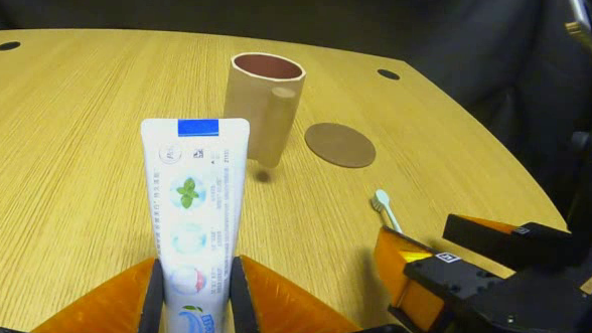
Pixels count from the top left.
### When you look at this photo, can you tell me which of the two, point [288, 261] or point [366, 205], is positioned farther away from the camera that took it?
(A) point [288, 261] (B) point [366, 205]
(B) point [366, 205]

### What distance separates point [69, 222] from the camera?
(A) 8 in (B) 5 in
(A) 8 in

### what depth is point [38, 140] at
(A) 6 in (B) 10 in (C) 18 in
(B) 10 in

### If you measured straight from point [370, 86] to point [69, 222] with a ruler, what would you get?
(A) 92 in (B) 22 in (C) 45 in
(B) 22 in

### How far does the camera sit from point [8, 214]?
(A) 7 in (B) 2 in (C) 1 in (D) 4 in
(A) 7 in

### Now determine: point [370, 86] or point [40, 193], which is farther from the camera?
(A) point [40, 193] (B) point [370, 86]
(B) point [370, 86]

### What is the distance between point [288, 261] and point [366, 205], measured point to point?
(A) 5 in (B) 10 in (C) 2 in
(A) 5 in

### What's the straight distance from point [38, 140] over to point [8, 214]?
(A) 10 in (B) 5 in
(B) 5 in

